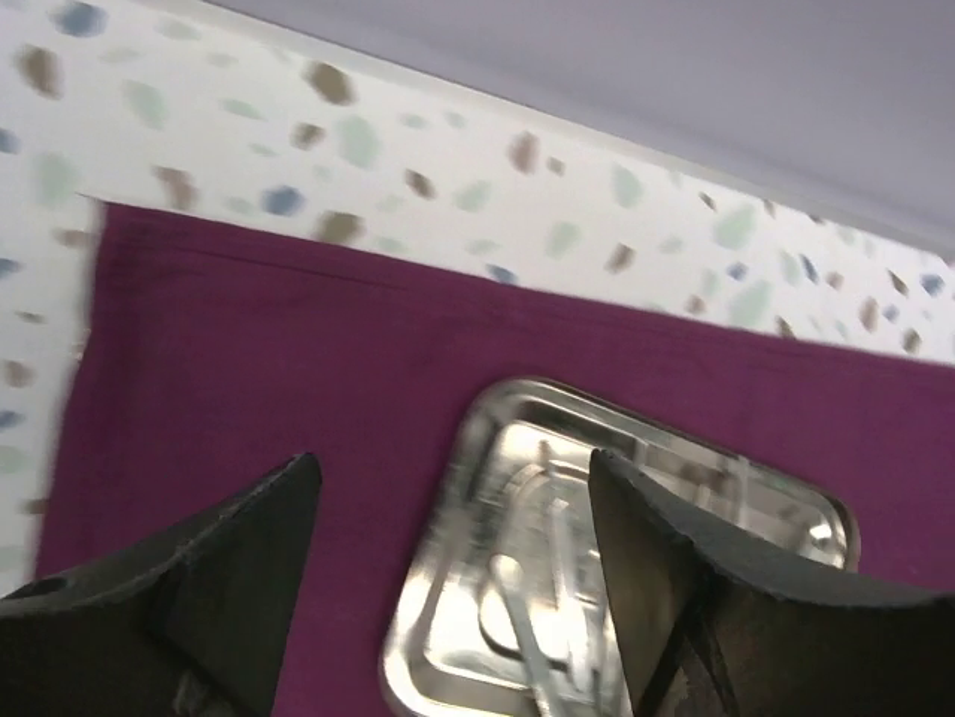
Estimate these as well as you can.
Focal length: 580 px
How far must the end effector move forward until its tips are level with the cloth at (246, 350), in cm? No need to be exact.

8 centimetres

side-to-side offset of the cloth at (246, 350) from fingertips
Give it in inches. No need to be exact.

left 4 inches

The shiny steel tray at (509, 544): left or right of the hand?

right

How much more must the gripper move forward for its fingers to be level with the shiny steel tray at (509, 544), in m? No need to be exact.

0.04 metres

